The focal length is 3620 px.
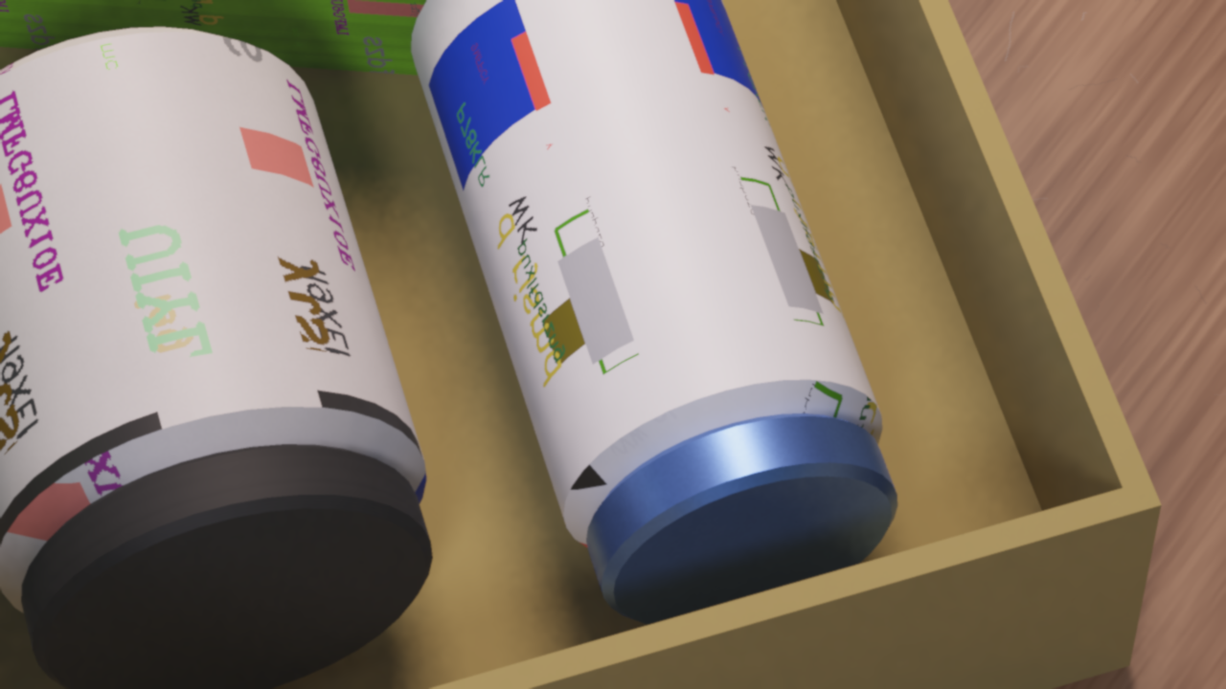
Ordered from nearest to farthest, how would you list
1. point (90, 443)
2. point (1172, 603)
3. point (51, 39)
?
1. point (90, 443)
2. point (1172, 603)
3. point (51, 39)

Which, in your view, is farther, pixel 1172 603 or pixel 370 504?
pixel 1172 603

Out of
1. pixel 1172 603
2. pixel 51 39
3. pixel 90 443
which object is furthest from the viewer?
pixel 51 39

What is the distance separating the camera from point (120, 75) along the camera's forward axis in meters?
0.740

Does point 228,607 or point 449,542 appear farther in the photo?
point 449,542

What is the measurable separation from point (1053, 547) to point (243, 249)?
171mm

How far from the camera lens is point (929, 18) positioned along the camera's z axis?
759 mm

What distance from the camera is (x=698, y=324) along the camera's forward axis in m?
0.728

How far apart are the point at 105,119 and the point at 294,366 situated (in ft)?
0.223

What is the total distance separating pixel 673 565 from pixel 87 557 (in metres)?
0.119

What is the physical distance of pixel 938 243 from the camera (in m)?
0.811

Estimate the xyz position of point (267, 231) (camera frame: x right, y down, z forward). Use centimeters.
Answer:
(-7.0, -2.3, 73.0)

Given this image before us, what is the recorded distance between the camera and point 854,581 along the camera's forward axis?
696 millimetres

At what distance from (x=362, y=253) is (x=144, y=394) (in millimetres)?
127

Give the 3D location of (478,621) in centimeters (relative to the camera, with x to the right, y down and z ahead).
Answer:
(-2.9, 5.9, 77.4)

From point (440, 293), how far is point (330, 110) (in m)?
0.057

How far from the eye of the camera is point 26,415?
714mm

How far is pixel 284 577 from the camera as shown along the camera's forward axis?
2.367 ft

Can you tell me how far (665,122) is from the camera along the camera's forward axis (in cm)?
75.4

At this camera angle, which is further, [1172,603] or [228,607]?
[1172,603]

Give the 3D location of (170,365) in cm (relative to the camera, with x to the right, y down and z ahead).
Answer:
(-8.6, 0.4, 70.5)

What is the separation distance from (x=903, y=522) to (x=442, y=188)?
0.441 feet

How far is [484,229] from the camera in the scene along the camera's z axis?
76.9 centimetres
